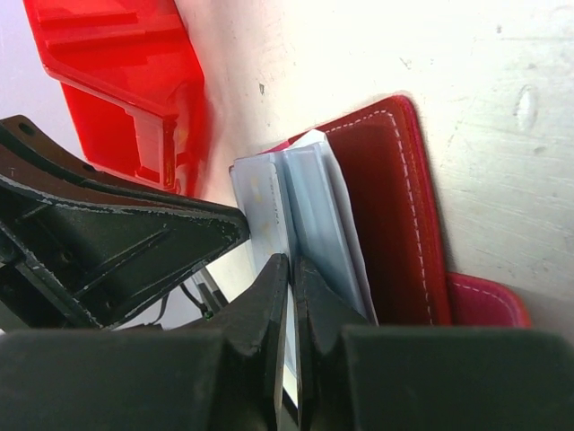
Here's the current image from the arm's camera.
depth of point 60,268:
0.172 metres
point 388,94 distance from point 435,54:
0.017 metres
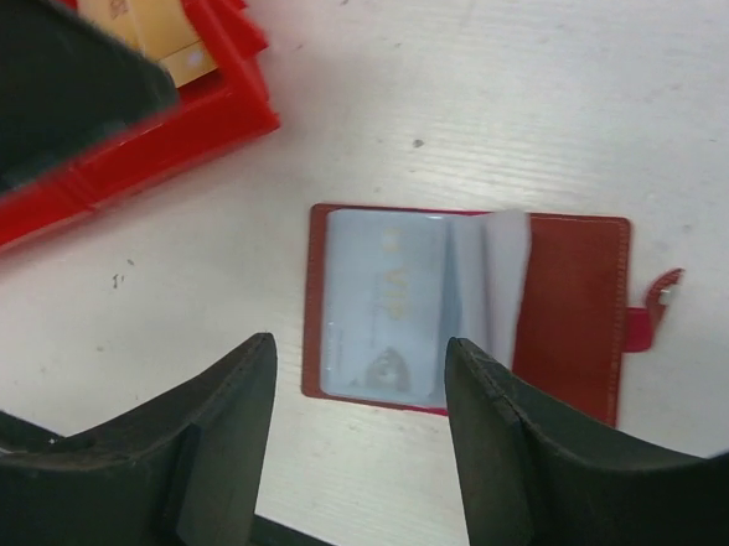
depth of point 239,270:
0.306 metres
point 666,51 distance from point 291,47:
0.185 metres
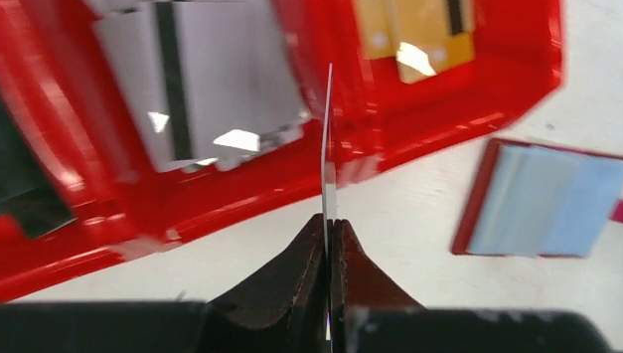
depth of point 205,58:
0.236 metres
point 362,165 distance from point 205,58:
0.102 metres
